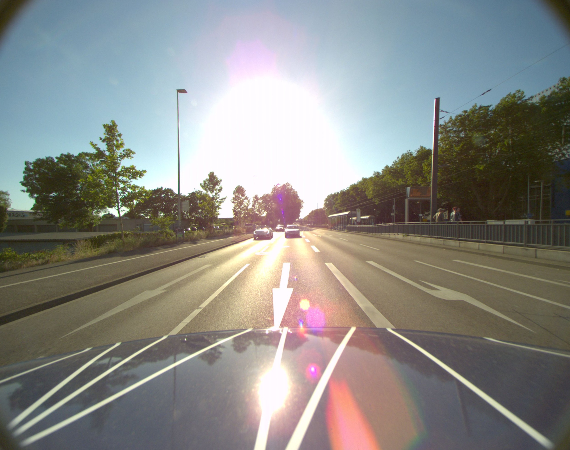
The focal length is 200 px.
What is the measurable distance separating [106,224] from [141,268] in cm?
5218

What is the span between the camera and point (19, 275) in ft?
20.4

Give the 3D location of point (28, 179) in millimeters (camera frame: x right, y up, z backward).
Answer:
(-36492, 6726, -28327)

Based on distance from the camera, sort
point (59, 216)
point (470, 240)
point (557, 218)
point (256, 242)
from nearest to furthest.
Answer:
point (470, 240), point (256, 242), point (59, 216), point (557, 218)

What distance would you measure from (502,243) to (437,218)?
3.69 metres

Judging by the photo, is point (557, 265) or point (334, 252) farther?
point (334, 252)

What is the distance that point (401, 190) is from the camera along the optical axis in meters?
49.9

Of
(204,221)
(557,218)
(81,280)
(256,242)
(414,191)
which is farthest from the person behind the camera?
(204,221)

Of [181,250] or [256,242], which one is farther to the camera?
[256,242]

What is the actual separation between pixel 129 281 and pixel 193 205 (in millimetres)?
76066

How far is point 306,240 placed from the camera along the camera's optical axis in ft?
61.2

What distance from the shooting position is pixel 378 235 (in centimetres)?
1913

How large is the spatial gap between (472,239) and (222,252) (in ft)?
42.2

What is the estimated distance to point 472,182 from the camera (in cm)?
3428

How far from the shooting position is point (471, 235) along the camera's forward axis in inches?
359

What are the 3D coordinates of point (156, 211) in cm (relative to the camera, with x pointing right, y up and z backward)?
(-4846, 584, -7476)

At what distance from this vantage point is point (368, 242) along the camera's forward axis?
50.6 ft

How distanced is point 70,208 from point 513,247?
2052 inches

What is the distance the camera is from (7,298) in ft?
14.5

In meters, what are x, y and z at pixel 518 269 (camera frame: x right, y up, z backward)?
(7.57, -1.37, -6.53)

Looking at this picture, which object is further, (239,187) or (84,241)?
(239,187)

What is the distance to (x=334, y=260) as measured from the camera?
340 inches

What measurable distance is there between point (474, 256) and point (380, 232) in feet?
34.7
